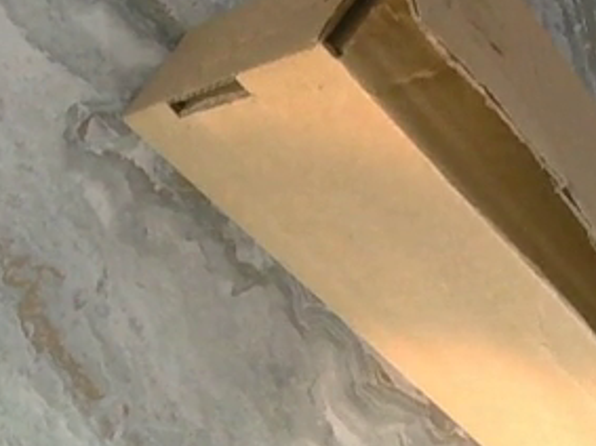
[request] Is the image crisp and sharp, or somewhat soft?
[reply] The image is somewhat soft, with fine details a little blurred.
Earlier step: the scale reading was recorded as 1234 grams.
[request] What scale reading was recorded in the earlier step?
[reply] 1234 grams
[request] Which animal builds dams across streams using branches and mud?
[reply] The beaver
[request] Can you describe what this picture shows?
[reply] A brown cardboard box with an open top and a slot cut near one corner sits on a grey marbled surface.
[request] In this image, is the surface at (x=127, y=5) over 80 centimeters away from the camera? Reply YES or NO.
[reply] NO
[request] What's the as-the-crow-flies distance from the paper box located at (x=375, y=224) to the surface at (x=293, y=398) (centimeters)? Tell me briefly.
[reply] approx 13.5 centimeters
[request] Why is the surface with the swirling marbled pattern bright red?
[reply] The marbled surface isn't bright red; it is mostly grey.
[request] Is the paper box located at (x=375, y=224) less than 60 centimeters from the camera? Reply YES or NO.
[reply] YES
